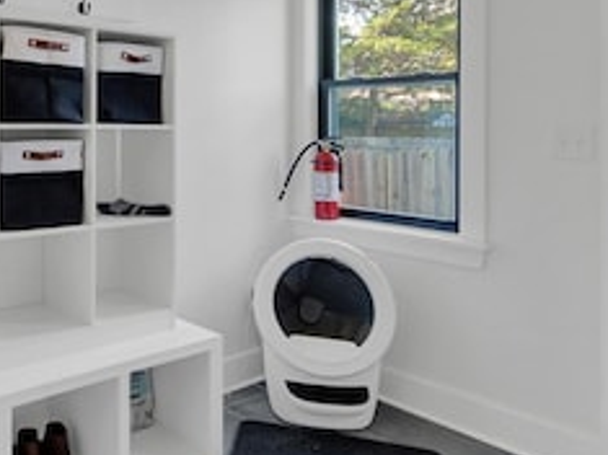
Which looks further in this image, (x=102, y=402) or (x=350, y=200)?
(x=350, y=200)

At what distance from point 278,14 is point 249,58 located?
0.32m

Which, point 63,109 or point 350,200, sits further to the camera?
point 350,200

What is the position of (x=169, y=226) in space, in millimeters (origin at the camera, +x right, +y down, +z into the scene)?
(-506, -3, 2289)

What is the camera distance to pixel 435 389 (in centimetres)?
307

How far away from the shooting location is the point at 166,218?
227cm

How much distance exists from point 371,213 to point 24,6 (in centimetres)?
197

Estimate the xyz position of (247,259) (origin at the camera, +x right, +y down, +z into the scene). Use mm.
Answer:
(-303, 148, 3107)

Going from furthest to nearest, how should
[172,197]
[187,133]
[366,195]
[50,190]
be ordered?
[366,195] → [187,133] → [172,197] → [50,190]

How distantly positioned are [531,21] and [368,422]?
5.58 feet

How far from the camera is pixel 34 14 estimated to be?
1704 mm

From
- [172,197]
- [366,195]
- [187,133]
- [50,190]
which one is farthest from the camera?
[366,195]

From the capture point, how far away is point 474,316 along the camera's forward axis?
9.72 ft

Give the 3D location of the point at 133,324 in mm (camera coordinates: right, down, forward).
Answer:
(-612, 346, 2189)

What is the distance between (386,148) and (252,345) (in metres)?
1.14

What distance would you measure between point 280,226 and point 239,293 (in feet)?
1.40

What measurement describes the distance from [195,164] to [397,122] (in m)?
0.98

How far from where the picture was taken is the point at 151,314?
7.43 feet

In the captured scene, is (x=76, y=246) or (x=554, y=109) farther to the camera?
(x=554, y=109)

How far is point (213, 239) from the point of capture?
2.93m

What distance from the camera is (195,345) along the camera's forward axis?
220 centimetres

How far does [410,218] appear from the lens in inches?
125

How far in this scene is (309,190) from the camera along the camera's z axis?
10.8ft
